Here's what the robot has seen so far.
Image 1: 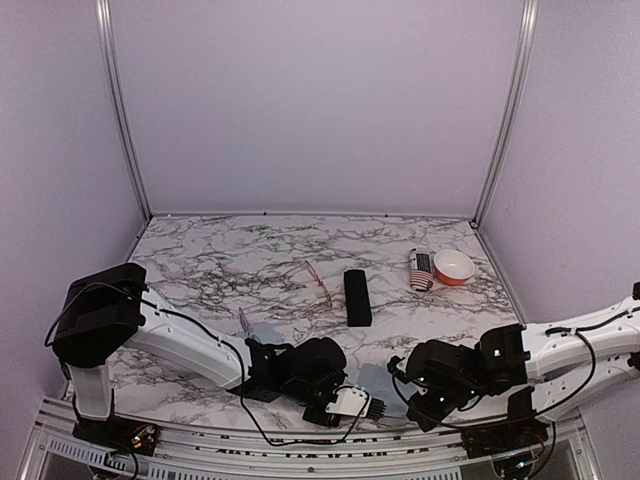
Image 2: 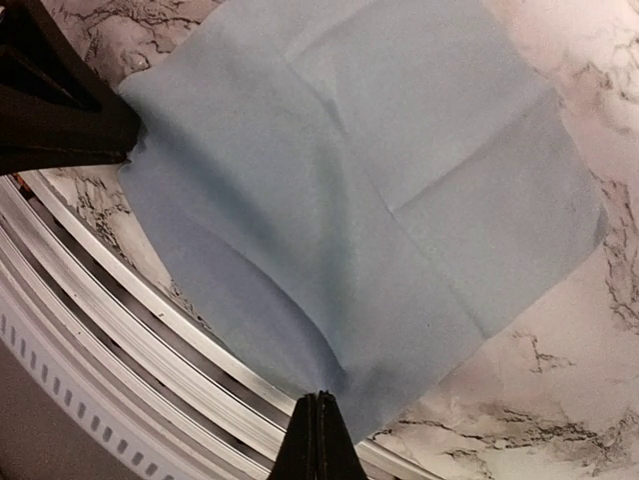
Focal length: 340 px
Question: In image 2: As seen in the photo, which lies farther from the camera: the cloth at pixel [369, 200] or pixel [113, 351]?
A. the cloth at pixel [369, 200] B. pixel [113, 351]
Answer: B. pixel [113, 351]

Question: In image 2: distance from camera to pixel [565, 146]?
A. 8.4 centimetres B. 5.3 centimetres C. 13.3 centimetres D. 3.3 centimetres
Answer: A. 8.4 centimetres

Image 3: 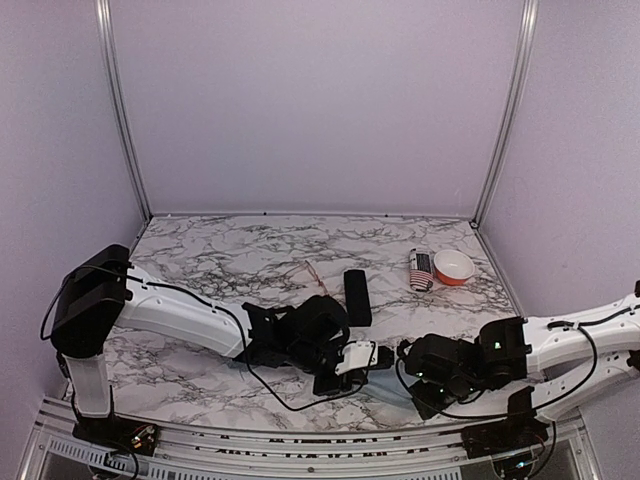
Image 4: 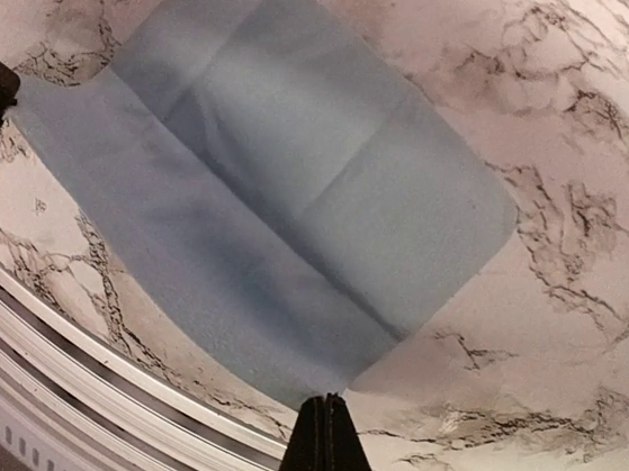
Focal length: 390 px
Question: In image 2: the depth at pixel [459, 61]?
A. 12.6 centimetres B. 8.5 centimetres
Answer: B. 8.5 centimetres

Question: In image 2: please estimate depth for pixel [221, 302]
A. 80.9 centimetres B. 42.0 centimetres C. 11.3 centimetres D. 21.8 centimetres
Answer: C. 11.3 centimetres

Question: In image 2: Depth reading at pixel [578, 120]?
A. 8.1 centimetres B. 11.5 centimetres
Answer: A. 8.1 centimetres

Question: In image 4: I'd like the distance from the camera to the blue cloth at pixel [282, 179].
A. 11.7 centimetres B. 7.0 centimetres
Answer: A. 11.7 centimetres

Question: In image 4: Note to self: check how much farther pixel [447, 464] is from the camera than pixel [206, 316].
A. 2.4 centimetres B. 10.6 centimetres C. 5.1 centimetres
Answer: A. 2.4 centimetres

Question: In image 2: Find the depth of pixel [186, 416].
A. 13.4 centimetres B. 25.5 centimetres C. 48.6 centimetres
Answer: A. 13.4 centimetres

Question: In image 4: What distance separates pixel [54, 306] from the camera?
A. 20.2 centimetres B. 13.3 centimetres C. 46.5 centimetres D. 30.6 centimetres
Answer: B. 13.3 centimetres

